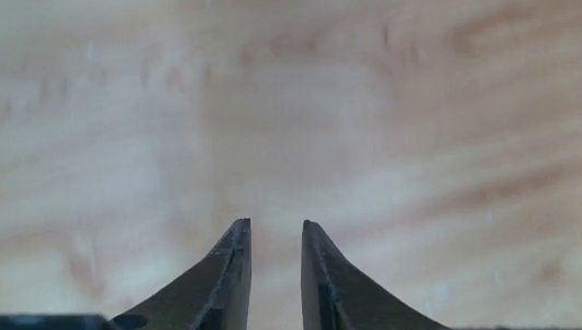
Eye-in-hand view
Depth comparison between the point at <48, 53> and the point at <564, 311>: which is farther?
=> The point at <564, 311>
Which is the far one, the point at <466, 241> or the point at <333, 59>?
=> The point at <466, 241>
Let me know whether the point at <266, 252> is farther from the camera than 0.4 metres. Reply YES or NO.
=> NO
